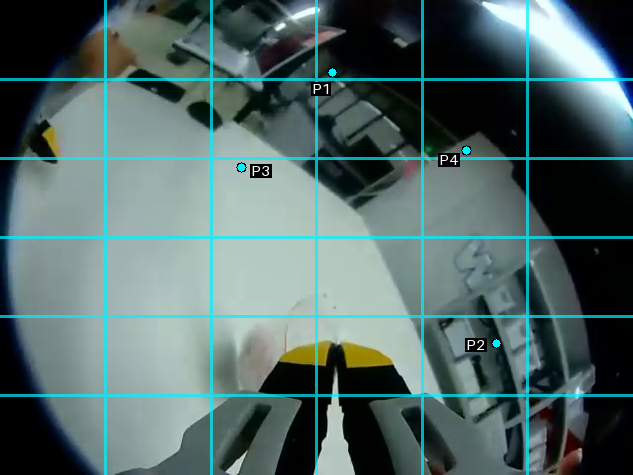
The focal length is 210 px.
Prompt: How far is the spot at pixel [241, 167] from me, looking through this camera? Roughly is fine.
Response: Approximately 0.4 m

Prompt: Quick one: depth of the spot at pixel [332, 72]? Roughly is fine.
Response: Approximately 3.8 m

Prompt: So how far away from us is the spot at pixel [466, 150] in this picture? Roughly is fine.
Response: Approximately 2.3 m

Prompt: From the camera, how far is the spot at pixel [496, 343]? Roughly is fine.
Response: Approximately 1.7 m

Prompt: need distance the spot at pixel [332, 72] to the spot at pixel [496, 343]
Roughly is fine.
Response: Approximately 6.1 m

